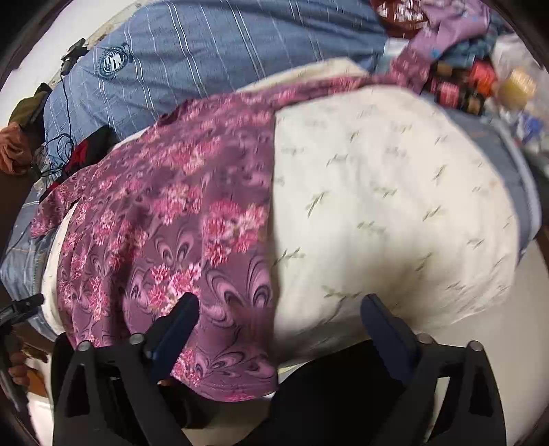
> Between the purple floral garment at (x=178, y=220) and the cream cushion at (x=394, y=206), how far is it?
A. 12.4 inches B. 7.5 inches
B
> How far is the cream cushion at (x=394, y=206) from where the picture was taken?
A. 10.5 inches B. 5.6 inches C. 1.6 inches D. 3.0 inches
B
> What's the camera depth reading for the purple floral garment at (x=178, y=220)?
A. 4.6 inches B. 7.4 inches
B
